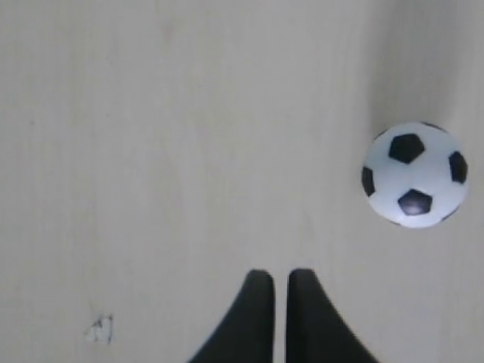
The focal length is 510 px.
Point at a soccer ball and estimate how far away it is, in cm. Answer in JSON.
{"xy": [415, 168], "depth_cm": 15.9}
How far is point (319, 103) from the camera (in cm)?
19.0
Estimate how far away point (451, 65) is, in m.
0.19
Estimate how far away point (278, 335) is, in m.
0.10
